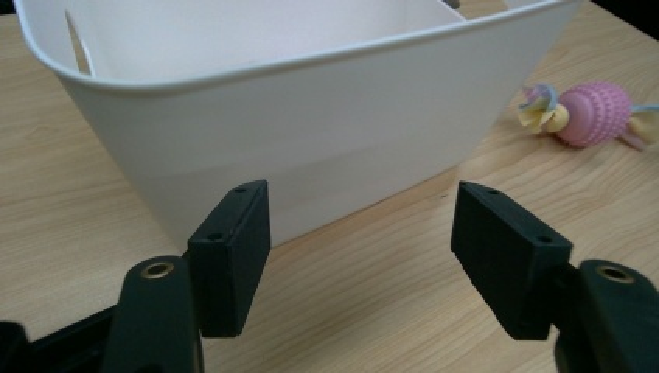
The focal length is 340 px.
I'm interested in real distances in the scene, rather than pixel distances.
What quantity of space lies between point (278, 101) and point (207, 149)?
0.03m

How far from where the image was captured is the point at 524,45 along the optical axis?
0.555 ft

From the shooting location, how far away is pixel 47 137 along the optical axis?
256 millimetres

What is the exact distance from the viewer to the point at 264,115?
110 mm

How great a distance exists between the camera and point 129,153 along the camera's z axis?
0.10 m

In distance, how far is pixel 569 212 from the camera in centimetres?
27.4

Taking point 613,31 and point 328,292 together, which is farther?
point 613,31

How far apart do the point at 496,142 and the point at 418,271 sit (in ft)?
0.52

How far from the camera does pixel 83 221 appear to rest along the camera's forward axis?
0.724 ft

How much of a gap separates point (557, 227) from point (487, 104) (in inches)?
5.22

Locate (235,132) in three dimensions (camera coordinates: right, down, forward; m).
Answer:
(-0.031, -0.018, 0.110)

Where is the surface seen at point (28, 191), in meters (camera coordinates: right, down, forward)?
(-0.205, 0.003, 0.228)

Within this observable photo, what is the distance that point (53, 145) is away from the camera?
0.25 meters

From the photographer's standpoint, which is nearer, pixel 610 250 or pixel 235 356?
pixel 235 356

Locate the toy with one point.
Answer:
(594, 115)

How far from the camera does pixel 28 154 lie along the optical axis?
24.5cm

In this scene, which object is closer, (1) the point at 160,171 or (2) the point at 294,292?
(1) the point at 160,171

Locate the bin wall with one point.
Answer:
(311,132)

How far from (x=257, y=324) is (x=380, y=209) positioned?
11.7cm
